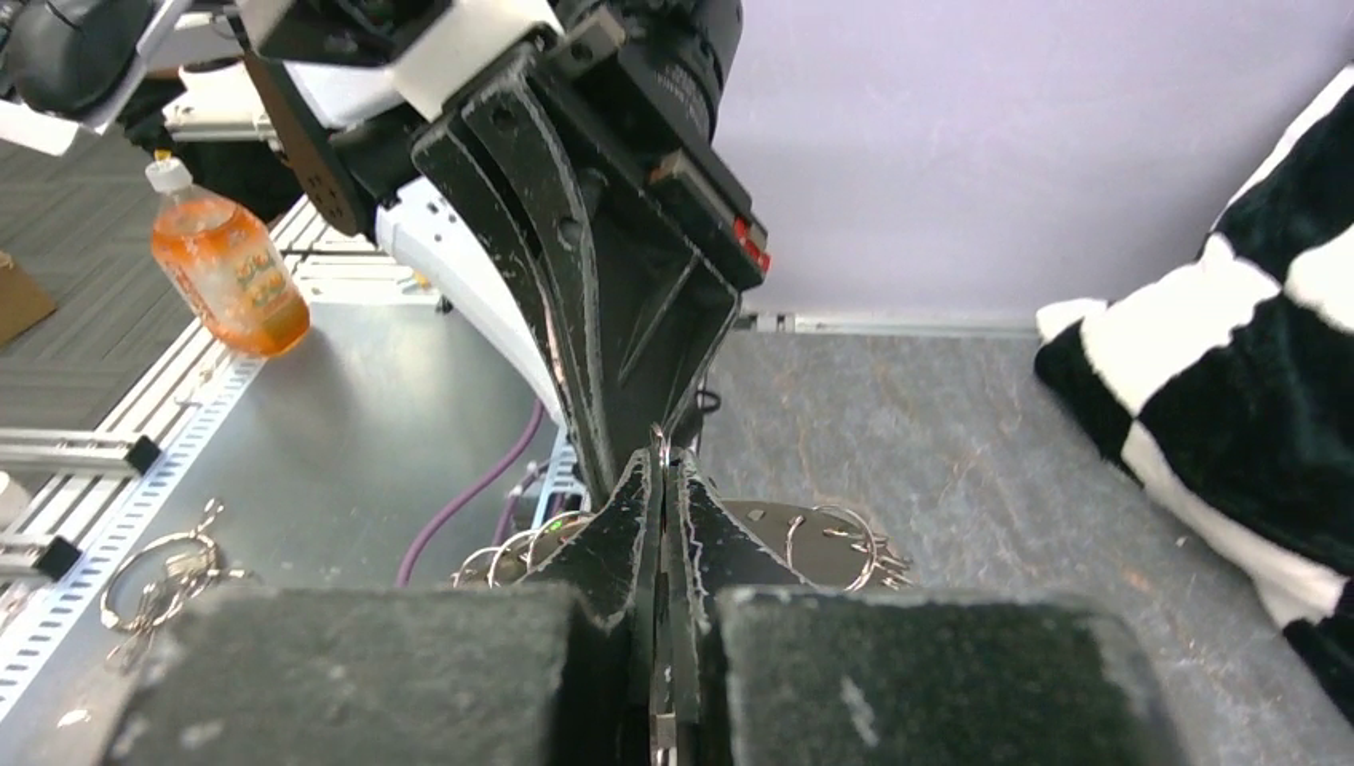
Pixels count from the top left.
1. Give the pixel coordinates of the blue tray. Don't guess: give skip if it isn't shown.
skip
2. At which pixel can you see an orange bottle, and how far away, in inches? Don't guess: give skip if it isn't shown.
x=224, y=270, 25.2 inches
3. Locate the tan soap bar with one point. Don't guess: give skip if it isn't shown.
skip
